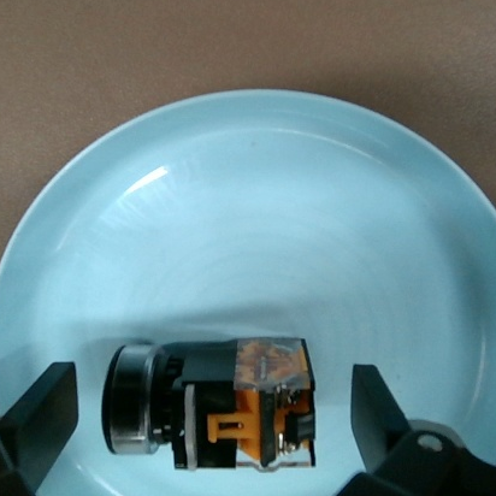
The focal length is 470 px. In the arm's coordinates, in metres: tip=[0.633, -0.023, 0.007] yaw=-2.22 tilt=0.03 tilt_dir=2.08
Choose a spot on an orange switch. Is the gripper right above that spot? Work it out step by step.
Orange switch: pixel (212, 403)
Where the gripper would land: (214, 389)
Gap right in the image: about 0.002 m
Gap up in the image: about 0.006 m (as if seen from straight overhead; perspective puts the point's pixel below the landing spot)
Image right, in the arm's axes = (cos(yaw), sin(yaw)) = (cos(-2.22), sin(-2.22)) = (-0.605, -0.797)
Image up, in the arm's axes = (-sin(yaw), cos(yaw)) = (0.797, -0.605)
Move = gap right * image right + gap up * image up = 0.002 * (-0.605, -0.797) + 0.006 * (0.797, -0.605) = (0.004, -0.005) m
Goal = tip + move = (0.633, -0.023) + (0.004, -0.005) = (0.637, -0.028) m
Length of the move = sqrt(0.004^2 + (-0.005)^2) = 0.006 m
Lined up (within 0.02 m)? 0.006 < 0.02, so yes
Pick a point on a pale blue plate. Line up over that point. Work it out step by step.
Pale blue plate: pixel (263, 220)
Where the gripper would land: (214, 389)
Gap right in the image: about 0.018 m
Gap up in the image: about 0.059 m
Image right, in the arm's axes = (cos(yaw), sin(yaw)) = (cos(-2.22), sin(-2.22)) = (-0.605, -0.797)
Image up, in the arm's axes = (-sin(yaw), cos(yaw)) = (0.797, -0.605)
Move = gap right * image right + gap up * image up = 0.018 * (-0.605, -0.797) + 0.059 * (0.797, -0.605) = (0.036, -0.050) m
Goal = tip + move = (0.633, -0.023) + (0.036, -0.050) = (0.669, -0.073) m
Length of the move = sqrt(0.036^2 + (-0.050)^2) = 0.062 m
Lined up before the move (within 0.02 m)? 0.062 >= 0.02, so no
